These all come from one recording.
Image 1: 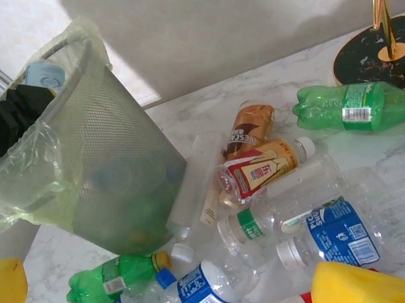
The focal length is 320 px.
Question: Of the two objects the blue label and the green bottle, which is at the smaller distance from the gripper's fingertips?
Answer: blue label

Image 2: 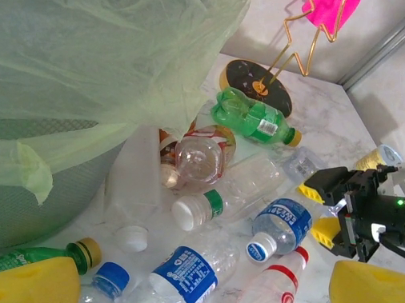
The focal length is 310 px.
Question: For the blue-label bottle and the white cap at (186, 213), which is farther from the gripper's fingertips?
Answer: white cap

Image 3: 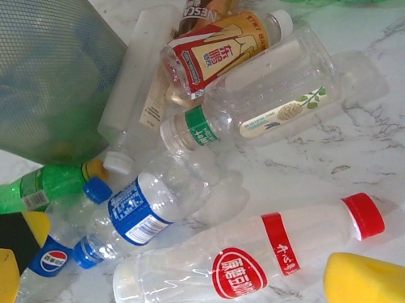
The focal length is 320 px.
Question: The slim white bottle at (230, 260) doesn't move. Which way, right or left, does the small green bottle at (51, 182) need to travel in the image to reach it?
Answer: right

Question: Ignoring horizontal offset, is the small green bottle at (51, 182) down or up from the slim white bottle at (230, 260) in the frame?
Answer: up

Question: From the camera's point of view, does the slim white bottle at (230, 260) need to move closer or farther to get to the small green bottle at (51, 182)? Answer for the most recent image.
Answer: farther

